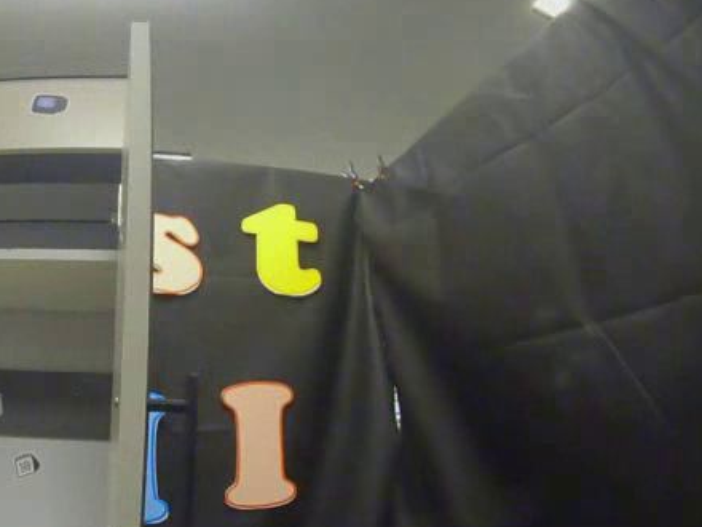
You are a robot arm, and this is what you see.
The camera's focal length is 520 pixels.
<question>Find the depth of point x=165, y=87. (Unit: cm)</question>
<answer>156.6 cm</answer>
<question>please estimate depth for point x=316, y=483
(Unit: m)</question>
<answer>1.039 m</answer>
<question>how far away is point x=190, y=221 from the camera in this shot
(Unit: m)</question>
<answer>1.214 m</answer>
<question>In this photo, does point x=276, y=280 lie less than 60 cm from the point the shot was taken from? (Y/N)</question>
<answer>N</answer>
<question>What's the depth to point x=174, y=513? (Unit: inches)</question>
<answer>34.7 in</answer>
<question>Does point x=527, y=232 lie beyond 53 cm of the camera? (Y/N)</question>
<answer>Y</answer>
